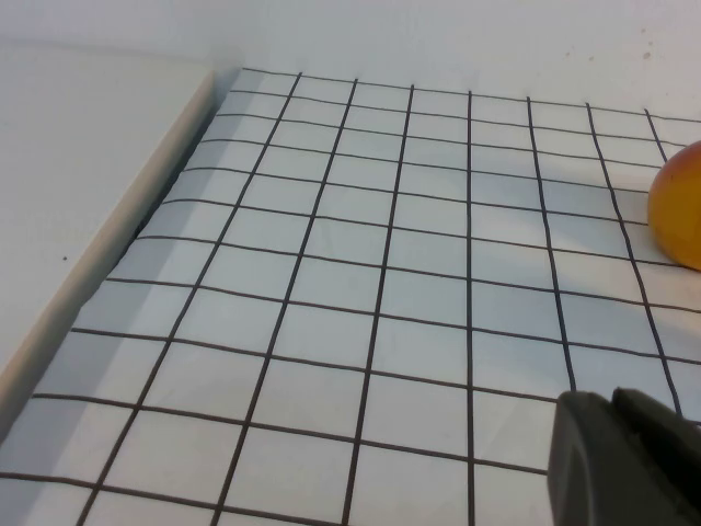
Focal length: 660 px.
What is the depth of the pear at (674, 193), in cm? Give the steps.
Actual size ≈ 5.8 cm
Opposite edges: (674, 155), (674, 262)
Size in the image = 262 - 155 = 107 px
Depth = focal length · actual size / size in the image = 660 · 5.8 / 107 = 35.8 cm
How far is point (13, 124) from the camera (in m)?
0.419
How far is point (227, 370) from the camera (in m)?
0.283
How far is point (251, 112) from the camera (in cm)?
46.0
